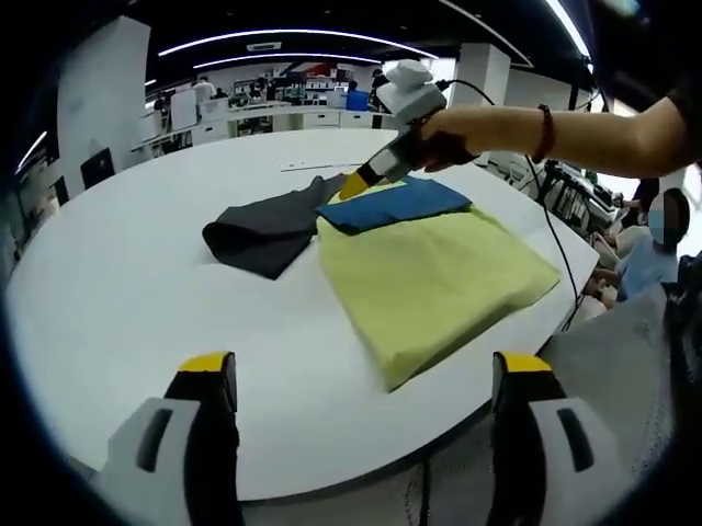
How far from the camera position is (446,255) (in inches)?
12.25

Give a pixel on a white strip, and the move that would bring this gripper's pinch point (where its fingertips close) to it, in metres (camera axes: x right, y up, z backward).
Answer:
(313, 167), offset (-0.118, 0.277, -0.415)

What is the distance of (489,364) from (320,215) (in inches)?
11.91

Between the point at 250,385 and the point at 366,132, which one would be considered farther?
the point at 366,132

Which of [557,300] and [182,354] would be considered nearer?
[182,354]

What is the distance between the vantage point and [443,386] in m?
0.171

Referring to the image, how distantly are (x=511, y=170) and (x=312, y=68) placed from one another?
538.4cm

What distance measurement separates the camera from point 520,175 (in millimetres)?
2360

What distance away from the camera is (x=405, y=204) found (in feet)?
1.326

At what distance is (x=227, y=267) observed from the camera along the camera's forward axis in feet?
0.834

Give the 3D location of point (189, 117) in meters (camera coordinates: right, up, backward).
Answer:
(-1.625, 1.323, -1.419)

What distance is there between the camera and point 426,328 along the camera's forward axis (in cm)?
21.1

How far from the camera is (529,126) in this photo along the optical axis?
0.564 feet

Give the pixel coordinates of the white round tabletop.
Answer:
(121,296)

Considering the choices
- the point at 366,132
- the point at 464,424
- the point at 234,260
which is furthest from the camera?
the point at 366,132

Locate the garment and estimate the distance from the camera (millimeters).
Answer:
(433, 279), 271 millimeters

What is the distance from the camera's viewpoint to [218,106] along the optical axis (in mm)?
1538

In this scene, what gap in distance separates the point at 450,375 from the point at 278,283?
0.202 m

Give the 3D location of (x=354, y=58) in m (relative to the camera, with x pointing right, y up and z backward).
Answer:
(-0.180, 5.498, -4.621)

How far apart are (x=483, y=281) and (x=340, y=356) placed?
0.672ft
